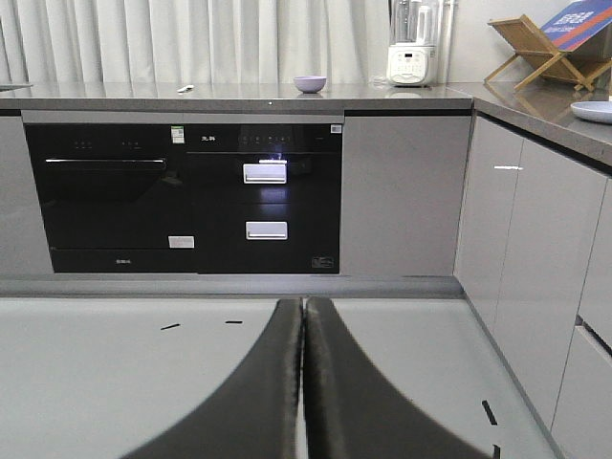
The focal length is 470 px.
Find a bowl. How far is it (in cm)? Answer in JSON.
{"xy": [310, 82], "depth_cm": 179.5}
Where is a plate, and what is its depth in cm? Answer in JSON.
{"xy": [593, 112], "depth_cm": 113.4}
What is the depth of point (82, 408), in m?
1.391
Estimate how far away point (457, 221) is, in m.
1.841
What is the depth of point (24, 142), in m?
1.763
